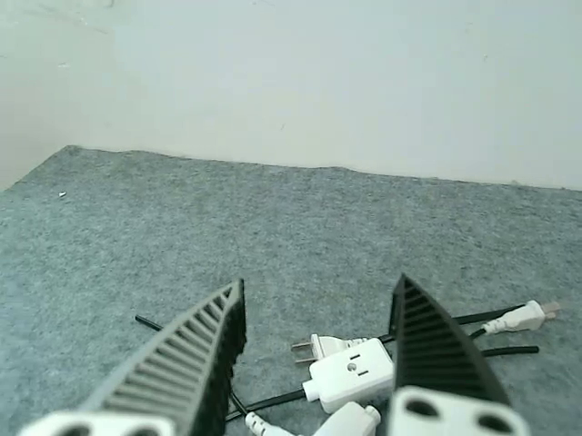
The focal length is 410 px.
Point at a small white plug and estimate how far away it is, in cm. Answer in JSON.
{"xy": [528, 317], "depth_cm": 27.8}
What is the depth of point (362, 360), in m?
0.255
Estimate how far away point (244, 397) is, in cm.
26.3
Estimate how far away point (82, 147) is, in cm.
55.8
